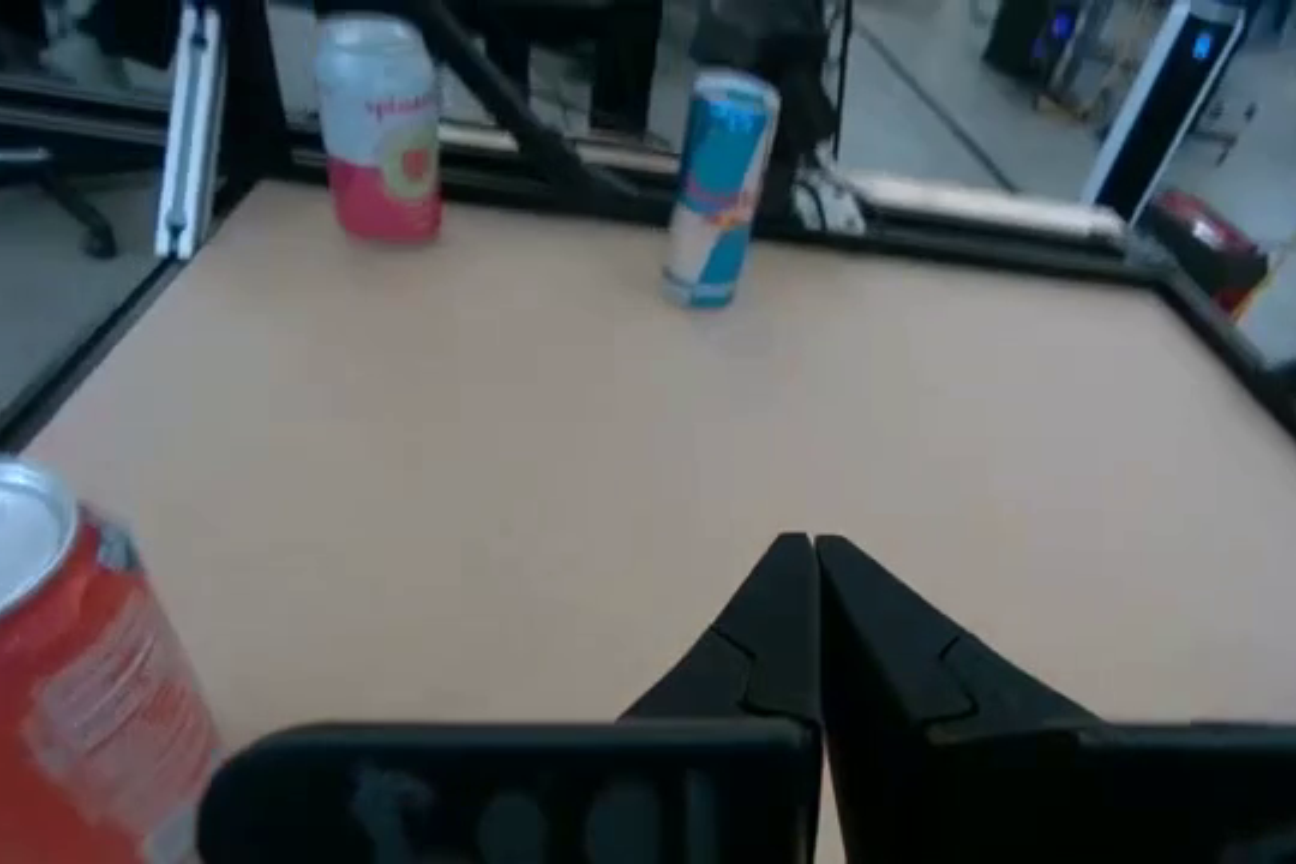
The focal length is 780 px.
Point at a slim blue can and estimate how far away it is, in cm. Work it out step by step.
Position in the image: (733, 111)
Opposite edges: (701, 305), (740, 73)
Span in the image = √((740 − 701)² + (305 − 73)²) = 235 px
Real span ≈ 14.5 cm
Distance from the camera = focal length × real span ÷ span in the image = 780 × 14.5 ÷ 235 = 48.1 cm
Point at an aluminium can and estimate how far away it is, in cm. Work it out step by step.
Position in the image: (375, 70)
Opposite edges: (323, 129), (439, 127)
Span in the image = √((439 − 323)² + (129 − 127)²) = 116 px
Real span ≈ 6.6 cm
Distance from the camera = focal length × real span ÷ span in the image = 780 × 6.6 ÷ 116 = 44.4 cm
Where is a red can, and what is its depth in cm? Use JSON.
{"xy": [92, 752], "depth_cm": 18.3}
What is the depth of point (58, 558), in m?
0.16
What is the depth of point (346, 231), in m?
0.51
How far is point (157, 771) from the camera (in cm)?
20.3
